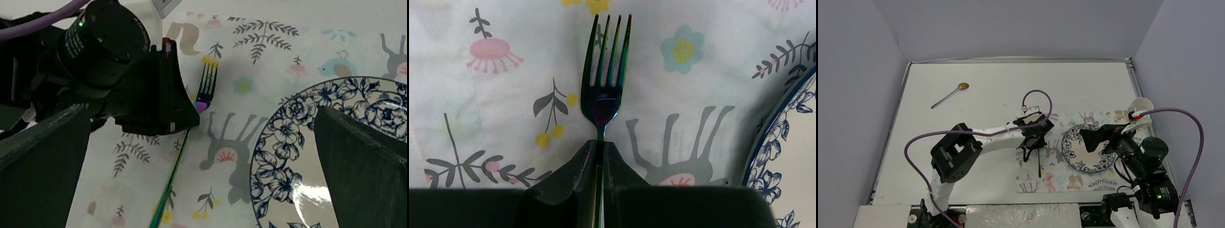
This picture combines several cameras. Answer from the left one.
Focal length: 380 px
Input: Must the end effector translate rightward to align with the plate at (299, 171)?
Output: Yes
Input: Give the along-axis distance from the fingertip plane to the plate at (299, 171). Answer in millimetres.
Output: 86 millimetres
